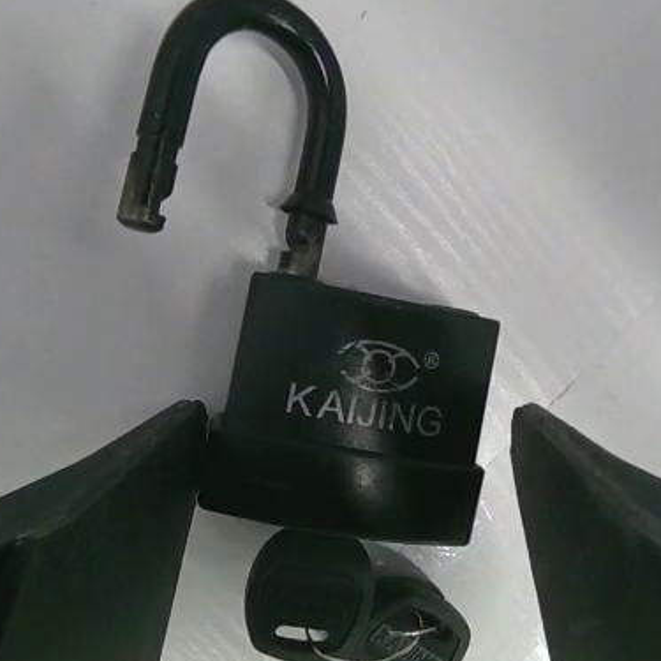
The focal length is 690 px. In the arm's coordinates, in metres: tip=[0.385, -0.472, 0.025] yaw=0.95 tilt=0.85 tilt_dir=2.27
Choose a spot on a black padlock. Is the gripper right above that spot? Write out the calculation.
Black padlock: pixel (346, 430)
Where the gripper would land: (355, 416)
Error right in the image ≈ -0.006 m
Error up in the image ≈ 0.000 m
Image right, in the arm's axes = (cos(yaw), sin(yaw)) = (cos(0.95), sin(0.95)) = (0.582, 0.813)
Image up, in the arm's axes = (-sin(yaw), cos(yaw)) = (-0.813, 0.582)
Move = error right × image right + error up × image up = -0.006 × (0.582, 0.813) + 0.000 × (-0.813, 0.582) = (-0.003, -0.005) m
New position = tip + move = (0.385, -0.472) + (-0.003, -0.005) = (0.382, -0.477) m
Distance to move = √((-0.003)² + (-0.005)²) = 0.006 m
Lined up (within 0.02 m)? 0.006 < 0.02, so yes
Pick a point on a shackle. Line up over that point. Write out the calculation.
Shackle: pixel (217, 13)
Where the gripper would land: (355, 416)
Error right in the image ≈ -0.029 m
Error up in the image ≈ 0.077 m
Image right, in the arm's axes = (cos(yaw), sin(yaw)) = (cos(0.95), sin(0.95)) = (0.582, 0.813)
Image up, in the arm's axes = (-sin(yaw), cos(yaw)) = (-0.813, 0.582)
Move = error right × image right + error up × image up = -0.029 × (0.582, 0.813) + 0.077 × (-0.813, 0.582) = (-0.079, 0.021) m
New position = tip + move = (0.385, -0.472) + (-0.079, 0.021) = (0.306, -0.451) m
Distance to move = √((-0.079)² + 0.021²) = 0.082 m
Lined up already (within 0.02 m)? 0.082 ≥ 0.02, so no
